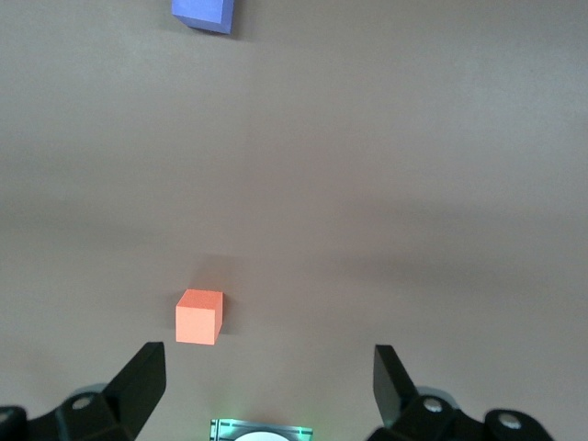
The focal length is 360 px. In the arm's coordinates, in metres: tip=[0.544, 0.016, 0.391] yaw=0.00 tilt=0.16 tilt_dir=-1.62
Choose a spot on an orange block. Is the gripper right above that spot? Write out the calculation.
Orange block: pixel (198, 308)
Going straight down, the gripper lands at: (288, 191)
Error right in the image ≈ -0.138 m
Error up in the image ≈ -0.171 m
Image right, in the arm's axes = (cos(yaw), sin(yaw)) = (cos(0.00), sin(0.00)) = (1.000, 0.000)
Image up, in the arm's axes = (-sin(yaw), cos(yaw)) = (0.000, 1.000)
Move = error right × image right + error up × image up = -0.138 × (1.000, 0.000) + (-0.171) × (0.000, 1.000) = (-0.138, -0.171) m
Target = tip + move = (0.544, 0.016) + (-0.138, -0.171) = (0.406, -0.155) m
Length of the move = √((-0.138)² + (-0.171)²) = 0.220 m
Lined up (within 0.02 m)? 0.220 ≥ 0.02, so no
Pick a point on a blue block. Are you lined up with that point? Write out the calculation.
Blue block: pixel (200, 14)
Going straight down, the gripper lands at: (288, 191)
Error right in the image ≈ -0.101 m
Error up in the image ≈ 0.227 m
Image right, in the arm's axes = (cos(yaw), sin(yaw)) = (cos(0.00), sin(0.00)) = (1.000, 0.000)
Image up, in the arm's axes = (-sin(yaw), cos(yaw)) = (0.000, 1.000)
Move = error right × image right + error up × image up = -0.101 × (1.000, 0.000) + 0.227 × (0.000, 1.000) = (-0.101, 0.227) m
Target = tip + move = (0.544, 0.016) + (-0.101, 0.227) = (0.443, 0.243) m
Length of the move = √((-0.101)² + 0.227²) = 0.248 m
Lined up (within 0.02 m)? 0.248 ≥ 0.02, so no
